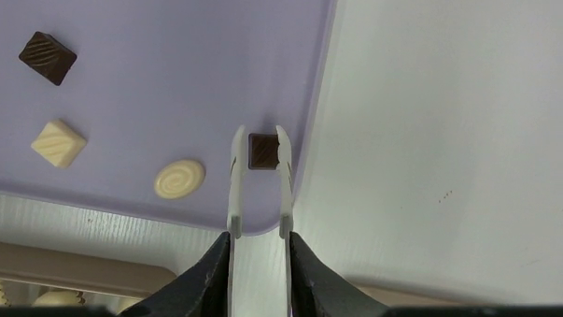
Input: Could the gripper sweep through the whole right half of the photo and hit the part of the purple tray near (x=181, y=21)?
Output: No.
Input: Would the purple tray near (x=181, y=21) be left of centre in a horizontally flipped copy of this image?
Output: No.
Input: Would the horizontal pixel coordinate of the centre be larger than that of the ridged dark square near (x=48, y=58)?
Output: Yes.
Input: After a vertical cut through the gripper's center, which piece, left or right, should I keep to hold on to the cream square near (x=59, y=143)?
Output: Left.
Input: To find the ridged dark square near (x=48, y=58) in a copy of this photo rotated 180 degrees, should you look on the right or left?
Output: Right.
